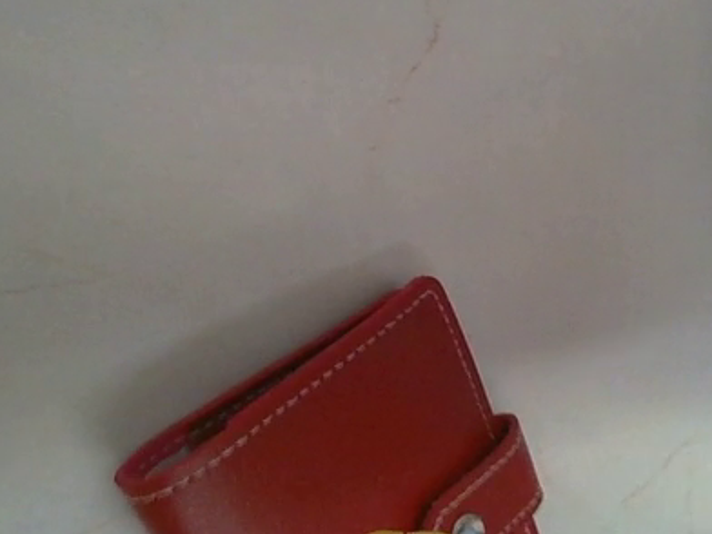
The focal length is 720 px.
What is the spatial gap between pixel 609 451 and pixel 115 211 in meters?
0.156

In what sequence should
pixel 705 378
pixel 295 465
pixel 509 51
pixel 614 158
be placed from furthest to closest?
1. pixel 705 378
2. pixel 614 158
3. pixel 509 51
4. pixel 295 465

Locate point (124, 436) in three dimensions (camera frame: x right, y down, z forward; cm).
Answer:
(-4.2, 3.1, 13.0)

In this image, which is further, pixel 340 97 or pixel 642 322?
pixel 642 322

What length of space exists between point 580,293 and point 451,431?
0.217 feet

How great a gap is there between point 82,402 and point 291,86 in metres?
0.072

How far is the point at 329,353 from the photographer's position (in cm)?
13.5

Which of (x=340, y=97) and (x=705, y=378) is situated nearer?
(x=340, y=97)

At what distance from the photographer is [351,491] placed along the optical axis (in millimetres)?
137

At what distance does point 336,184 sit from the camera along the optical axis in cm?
15.2

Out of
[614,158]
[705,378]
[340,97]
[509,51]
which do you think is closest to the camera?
[340,97]

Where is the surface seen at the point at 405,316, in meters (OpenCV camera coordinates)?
(0.010, 0.010, 0.147)

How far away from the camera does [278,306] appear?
146 millimetres

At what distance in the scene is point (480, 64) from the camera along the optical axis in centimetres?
17.2

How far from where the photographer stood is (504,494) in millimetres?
158

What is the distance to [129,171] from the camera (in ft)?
0.423

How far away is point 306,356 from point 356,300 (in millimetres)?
17

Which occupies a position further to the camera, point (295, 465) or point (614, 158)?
point (614, 158)

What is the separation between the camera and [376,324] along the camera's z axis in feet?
0.466

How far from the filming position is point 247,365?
0.143 m

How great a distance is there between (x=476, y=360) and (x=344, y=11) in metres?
0.087

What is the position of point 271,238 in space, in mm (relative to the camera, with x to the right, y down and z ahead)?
(-17, -5, 144)
